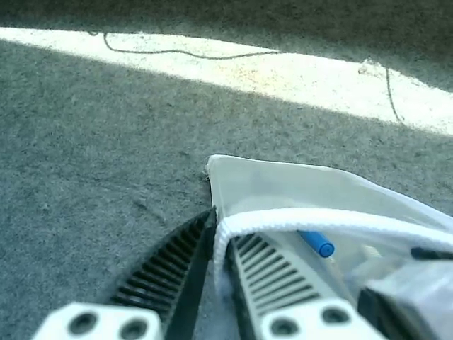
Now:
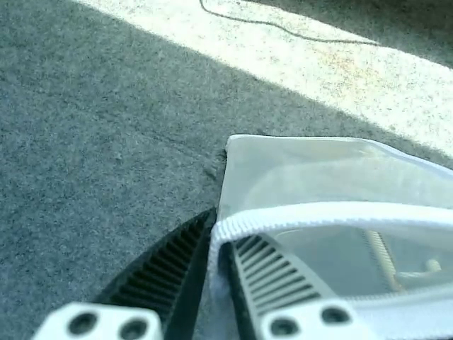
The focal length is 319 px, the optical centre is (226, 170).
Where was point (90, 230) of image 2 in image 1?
[27, 288]
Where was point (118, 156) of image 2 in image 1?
[45, 207]
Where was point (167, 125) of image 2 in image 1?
[90, 166]
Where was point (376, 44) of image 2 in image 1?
[277, 52]
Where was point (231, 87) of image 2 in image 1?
[148, 117]
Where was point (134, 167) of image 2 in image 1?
[63, 214]
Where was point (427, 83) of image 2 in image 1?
[329, 78]
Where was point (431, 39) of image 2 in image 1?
[325, 38]
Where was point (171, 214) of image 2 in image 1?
[108, 252]
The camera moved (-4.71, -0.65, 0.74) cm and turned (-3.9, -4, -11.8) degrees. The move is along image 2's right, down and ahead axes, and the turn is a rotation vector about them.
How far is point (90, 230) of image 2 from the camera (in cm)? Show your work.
In image 1: (27, 288)
Lens distortion: small
With the camera's turn undone = (27, 288) rotated by (3.9, 4, 11.8) degrees = (43, 222)
Disparity in x = 43 - 90 = -47 px
Pixels from centre = 43 - 226 = -183 px
Depth = (focal length * move right - pixels from centre * move ahead) / disparity = (319 * (-4.71) - (-183) * 0.74) / (-47) = (-1502.49 - (-135.42)) / (-47) = -1367.07 / (-47) = 29.1 cm
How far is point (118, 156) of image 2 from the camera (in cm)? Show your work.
In image 1: (45, 207)
Lens distortion: small
With the camera's turn undone = (45, 207) rotated by (3.9, 4, 11.8) degrees = (72, 150)
Disparity in x = 72 - 118 = -46 px
Pixels from centre = 72 - 226 = -154 px
Depth = (focal length * move right - pixels from centre * move ahead) / disparity = (319 * (-4.71) - (-154) * 0.74) / (-46) = (-1502.49 - (-113.96)) / (-46) = -1388.53 / (-46) = 30.2 cm
